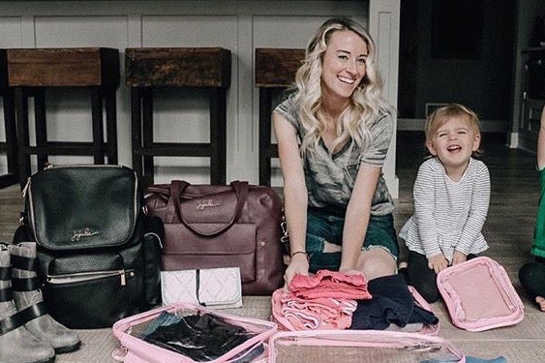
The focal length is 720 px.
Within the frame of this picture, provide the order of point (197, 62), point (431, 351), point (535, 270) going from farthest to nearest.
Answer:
1. point (197, 62)
2. point (535, 270)
3. point (431, 351)

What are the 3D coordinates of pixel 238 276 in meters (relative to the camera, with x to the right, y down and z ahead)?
(-0.10, 0.27, 2.04)

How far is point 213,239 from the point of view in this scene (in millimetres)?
2121

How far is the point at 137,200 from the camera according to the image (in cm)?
193

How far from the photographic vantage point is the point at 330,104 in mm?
2202

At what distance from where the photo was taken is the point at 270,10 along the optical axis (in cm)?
408

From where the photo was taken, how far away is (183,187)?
86.1 inches

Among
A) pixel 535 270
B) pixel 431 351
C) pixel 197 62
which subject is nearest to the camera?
pixel 431 351

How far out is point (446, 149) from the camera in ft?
7.18

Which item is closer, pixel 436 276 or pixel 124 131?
pixel 436 276

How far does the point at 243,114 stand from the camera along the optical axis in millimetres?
4182

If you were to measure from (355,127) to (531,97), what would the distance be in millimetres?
4637

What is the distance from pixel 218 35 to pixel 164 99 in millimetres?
484

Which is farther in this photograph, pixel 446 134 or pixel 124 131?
pixel 124 131

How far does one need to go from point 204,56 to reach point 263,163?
636 mm

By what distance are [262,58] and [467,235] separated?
1786 millimetres

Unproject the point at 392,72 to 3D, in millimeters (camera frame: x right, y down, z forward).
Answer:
(621, -566, 3719)

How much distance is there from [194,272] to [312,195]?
52cm

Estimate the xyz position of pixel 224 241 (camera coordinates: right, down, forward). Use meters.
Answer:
(-0.14, 0.18, 2.12)

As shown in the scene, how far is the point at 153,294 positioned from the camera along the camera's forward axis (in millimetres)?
1972

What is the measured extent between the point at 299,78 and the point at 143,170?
212 cm

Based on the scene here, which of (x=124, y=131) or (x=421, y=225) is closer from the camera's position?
(x=421, y=225)

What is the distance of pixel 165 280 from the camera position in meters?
2.01
